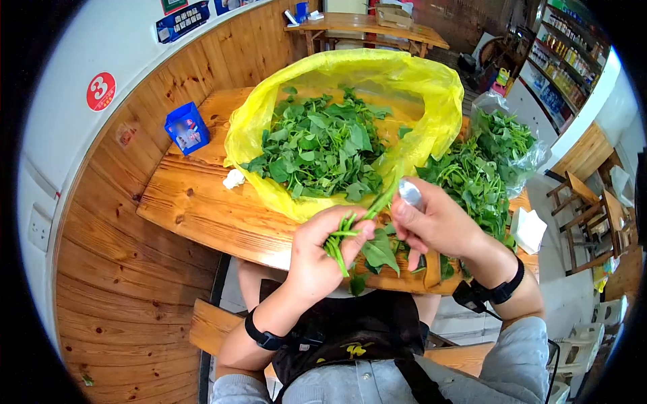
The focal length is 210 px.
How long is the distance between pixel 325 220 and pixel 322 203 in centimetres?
18.7

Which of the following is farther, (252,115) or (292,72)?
(252,115)

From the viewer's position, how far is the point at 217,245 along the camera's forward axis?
0.39 meters

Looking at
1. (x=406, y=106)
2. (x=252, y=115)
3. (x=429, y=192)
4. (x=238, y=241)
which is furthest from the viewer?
(x=406, y=106)

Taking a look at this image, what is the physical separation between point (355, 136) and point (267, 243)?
0.28 metres

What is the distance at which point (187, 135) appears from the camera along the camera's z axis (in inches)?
17.72

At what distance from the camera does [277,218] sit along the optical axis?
1.374ft

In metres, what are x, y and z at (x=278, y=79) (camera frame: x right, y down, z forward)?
(-0.128, -0.273, 0.400)

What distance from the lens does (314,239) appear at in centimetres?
19.9

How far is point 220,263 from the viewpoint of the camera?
0.99 metres

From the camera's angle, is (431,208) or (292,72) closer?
(431,208)

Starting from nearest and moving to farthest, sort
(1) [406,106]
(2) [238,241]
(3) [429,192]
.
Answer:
(3) [429,192] → (2) [238,241] → (1) [406,106]

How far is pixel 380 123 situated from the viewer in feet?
1.80

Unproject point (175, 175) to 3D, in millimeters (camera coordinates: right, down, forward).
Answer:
(-471, -72, 473)

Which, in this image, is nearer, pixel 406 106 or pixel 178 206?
pixel 178 206

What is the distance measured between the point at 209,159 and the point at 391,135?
505 millimetres

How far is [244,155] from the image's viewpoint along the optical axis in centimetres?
41.0

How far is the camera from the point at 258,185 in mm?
398

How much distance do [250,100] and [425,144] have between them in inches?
15.72

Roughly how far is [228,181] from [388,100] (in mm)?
526

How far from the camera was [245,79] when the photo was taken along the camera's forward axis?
929 mm

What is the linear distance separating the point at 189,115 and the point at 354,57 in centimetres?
44.5

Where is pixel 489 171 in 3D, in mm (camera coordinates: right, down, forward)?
(331, -61, 352)
